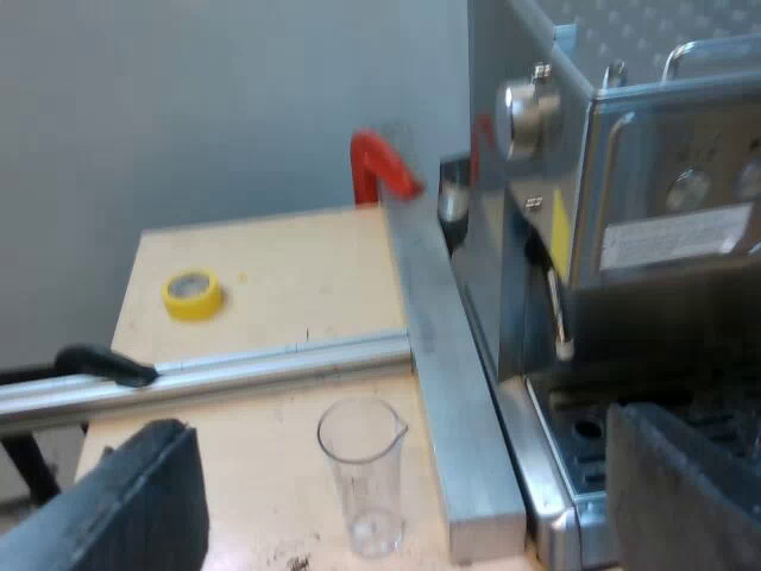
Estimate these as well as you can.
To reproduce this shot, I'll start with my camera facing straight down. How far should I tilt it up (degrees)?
51

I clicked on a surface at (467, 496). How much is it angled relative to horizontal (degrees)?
1

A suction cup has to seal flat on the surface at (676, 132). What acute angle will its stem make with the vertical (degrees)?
86

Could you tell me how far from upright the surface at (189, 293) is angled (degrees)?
90

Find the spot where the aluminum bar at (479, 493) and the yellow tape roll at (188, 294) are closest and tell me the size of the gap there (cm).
17

